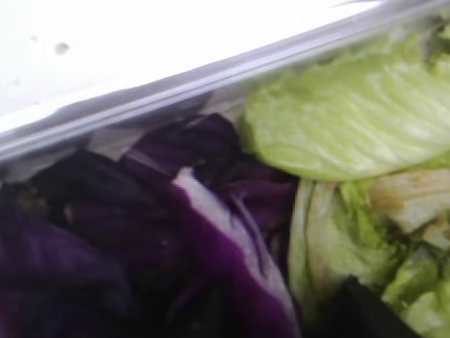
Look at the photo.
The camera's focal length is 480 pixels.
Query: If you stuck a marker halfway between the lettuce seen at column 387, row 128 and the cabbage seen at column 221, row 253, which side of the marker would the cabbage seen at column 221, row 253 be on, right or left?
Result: left
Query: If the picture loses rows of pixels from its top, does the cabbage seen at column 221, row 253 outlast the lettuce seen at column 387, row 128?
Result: yes
